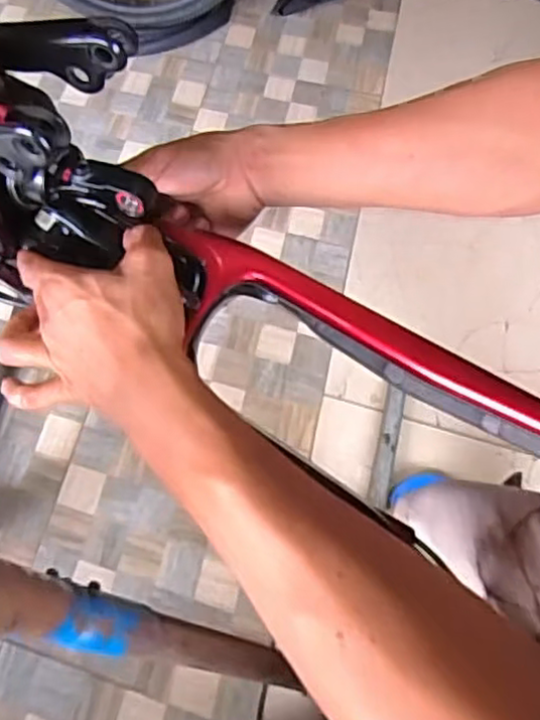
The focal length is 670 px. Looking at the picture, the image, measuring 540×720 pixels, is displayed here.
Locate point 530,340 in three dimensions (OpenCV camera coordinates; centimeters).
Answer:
(47.2, -6.2, 133.6)

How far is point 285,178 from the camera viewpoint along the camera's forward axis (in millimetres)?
464

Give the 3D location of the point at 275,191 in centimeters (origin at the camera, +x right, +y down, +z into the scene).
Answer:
(0.3, -12.5, 47.2)

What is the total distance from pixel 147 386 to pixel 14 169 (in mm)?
135

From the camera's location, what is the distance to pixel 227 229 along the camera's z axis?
492 mm

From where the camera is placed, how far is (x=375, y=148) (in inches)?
16.77

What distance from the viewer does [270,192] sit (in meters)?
0.473

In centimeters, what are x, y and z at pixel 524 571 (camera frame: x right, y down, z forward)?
(17.3, 13.2, 55.5)

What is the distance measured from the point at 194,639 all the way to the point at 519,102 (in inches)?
24.02

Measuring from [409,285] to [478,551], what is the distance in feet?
2.685

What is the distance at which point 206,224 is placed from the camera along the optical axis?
1.620 feet

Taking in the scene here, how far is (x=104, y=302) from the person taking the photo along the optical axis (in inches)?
14.58

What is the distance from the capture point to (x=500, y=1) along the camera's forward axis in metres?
1.534

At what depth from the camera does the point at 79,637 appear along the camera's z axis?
0.635 meters

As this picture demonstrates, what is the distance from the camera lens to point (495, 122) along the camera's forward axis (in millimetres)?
389

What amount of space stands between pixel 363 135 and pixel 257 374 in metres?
0.865
